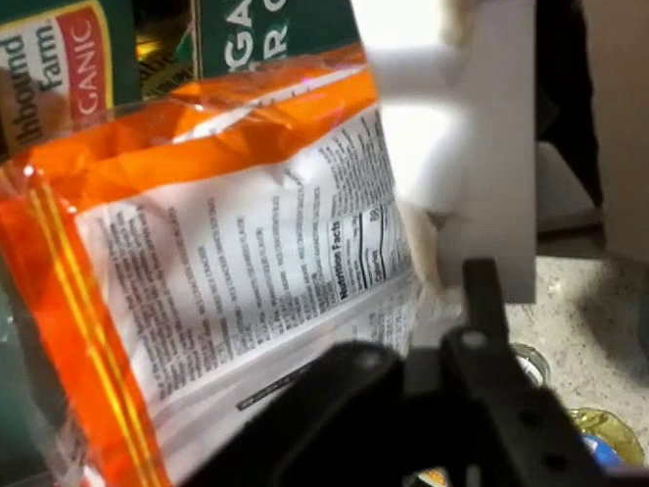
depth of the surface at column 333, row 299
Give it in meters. About 0.376m.
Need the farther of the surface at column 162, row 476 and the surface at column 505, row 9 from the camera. The surface at column 162, row 476.
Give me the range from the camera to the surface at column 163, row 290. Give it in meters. About 0.316m.
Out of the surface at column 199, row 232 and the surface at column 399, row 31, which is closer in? The surface at column 399, row 31.
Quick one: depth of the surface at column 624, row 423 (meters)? About 0.562m.
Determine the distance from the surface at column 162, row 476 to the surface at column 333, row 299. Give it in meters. About 0.114m.
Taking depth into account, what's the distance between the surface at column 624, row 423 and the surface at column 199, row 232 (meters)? About 0.415m.
